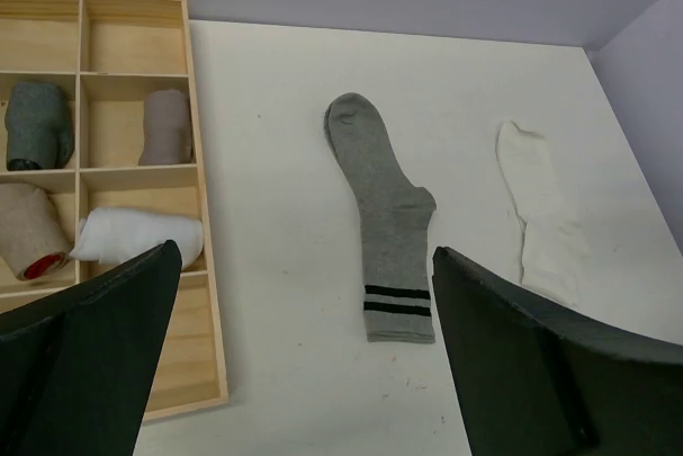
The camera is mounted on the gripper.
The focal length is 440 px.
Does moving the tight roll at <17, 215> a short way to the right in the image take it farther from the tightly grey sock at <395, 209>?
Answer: No.
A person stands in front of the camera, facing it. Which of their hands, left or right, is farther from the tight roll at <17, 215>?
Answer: Left.
